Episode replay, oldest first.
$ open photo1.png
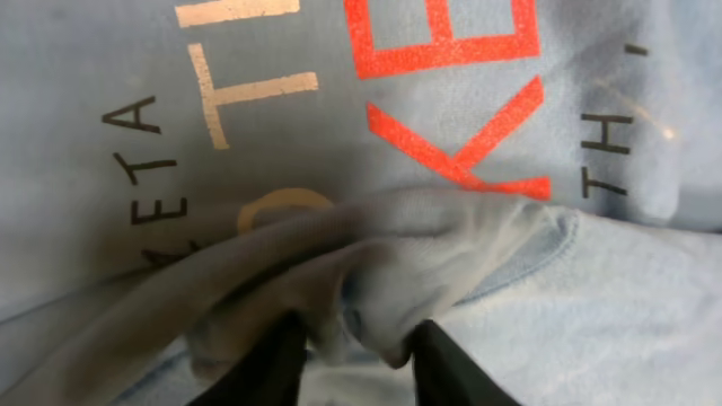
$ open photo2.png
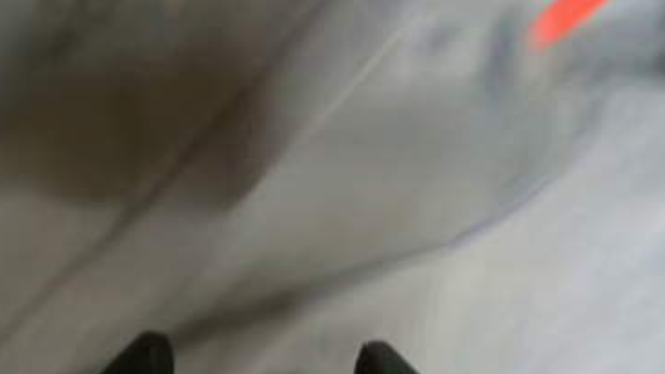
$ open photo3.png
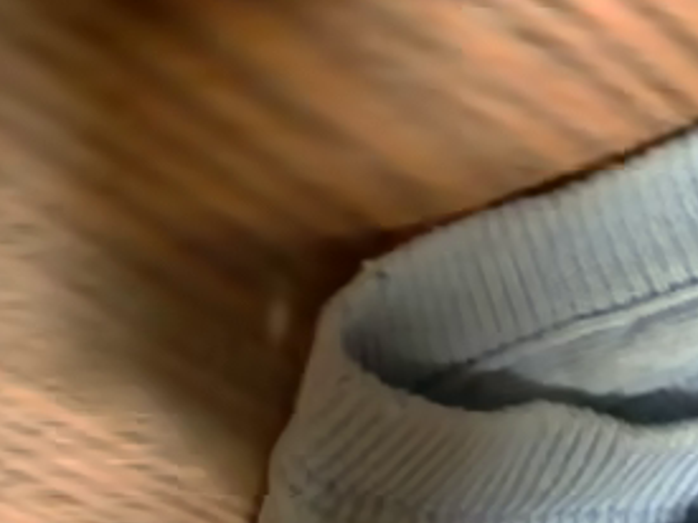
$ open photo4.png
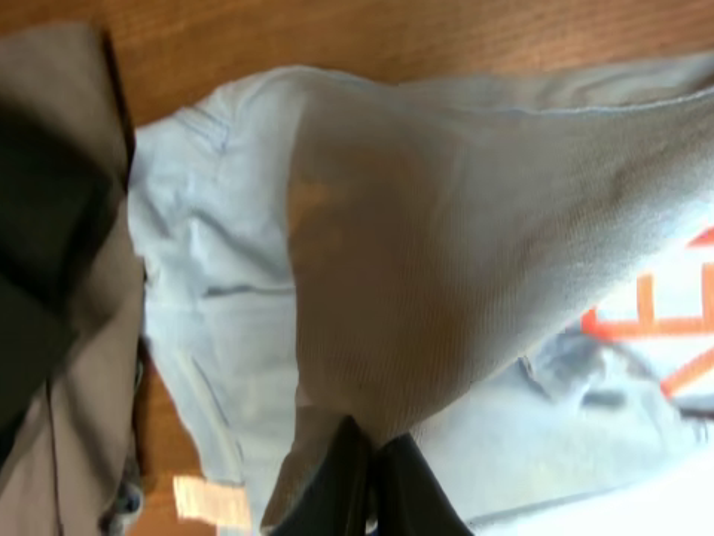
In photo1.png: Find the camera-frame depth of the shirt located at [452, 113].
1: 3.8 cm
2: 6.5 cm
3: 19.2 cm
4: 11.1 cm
4
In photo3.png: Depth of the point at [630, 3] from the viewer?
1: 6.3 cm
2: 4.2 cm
1
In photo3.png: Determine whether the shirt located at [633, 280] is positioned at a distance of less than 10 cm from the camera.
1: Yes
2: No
1
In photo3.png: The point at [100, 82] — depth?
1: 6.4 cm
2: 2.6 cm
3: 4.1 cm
1
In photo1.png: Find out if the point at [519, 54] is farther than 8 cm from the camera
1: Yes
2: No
1
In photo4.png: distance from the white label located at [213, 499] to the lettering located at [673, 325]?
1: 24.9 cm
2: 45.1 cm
1
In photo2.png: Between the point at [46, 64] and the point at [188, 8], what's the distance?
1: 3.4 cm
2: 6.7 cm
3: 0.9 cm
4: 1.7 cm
1
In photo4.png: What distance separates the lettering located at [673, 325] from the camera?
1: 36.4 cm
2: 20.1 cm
2
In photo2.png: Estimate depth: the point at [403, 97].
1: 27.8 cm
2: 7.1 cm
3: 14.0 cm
3
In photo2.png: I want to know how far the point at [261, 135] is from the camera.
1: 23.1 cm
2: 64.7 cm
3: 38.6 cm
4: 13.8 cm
4
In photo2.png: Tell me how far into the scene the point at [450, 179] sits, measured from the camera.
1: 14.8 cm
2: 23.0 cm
1
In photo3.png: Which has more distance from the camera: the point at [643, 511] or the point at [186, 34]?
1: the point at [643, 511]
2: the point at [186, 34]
1
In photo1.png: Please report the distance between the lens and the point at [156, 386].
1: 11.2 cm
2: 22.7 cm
1
